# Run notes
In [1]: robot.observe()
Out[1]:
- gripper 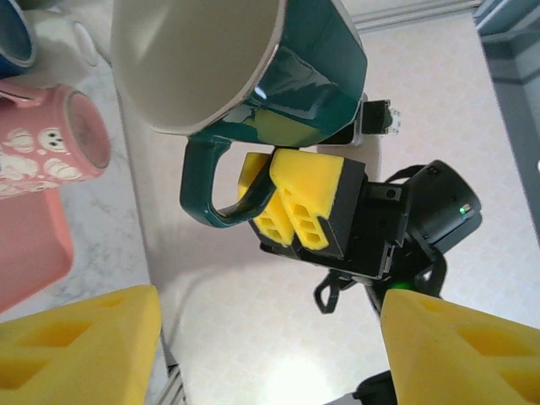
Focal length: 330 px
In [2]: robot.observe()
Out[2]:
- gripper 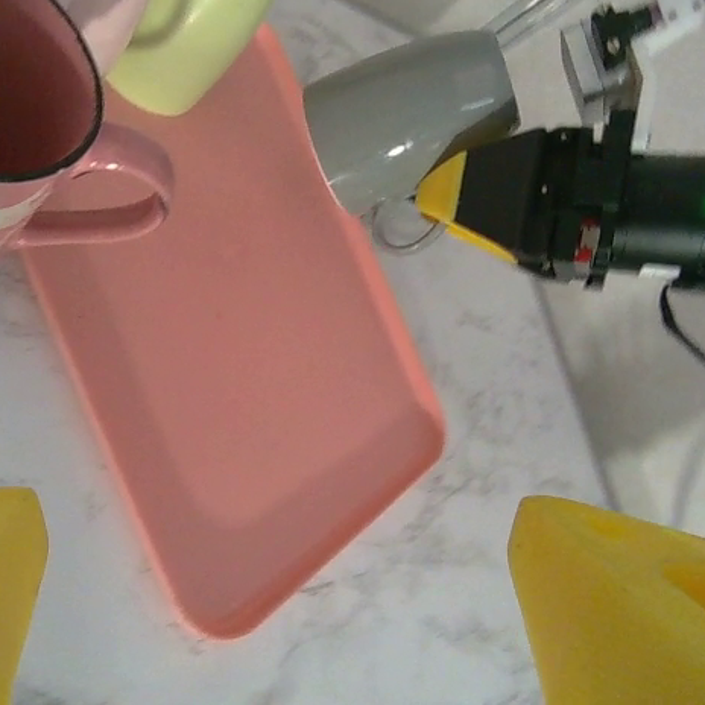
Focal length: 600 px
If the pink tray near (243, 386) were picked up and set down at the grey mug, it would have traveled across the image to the right.
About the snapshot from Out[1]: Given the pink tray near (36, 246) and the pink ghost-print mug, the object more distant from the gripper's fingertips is the pink tray.
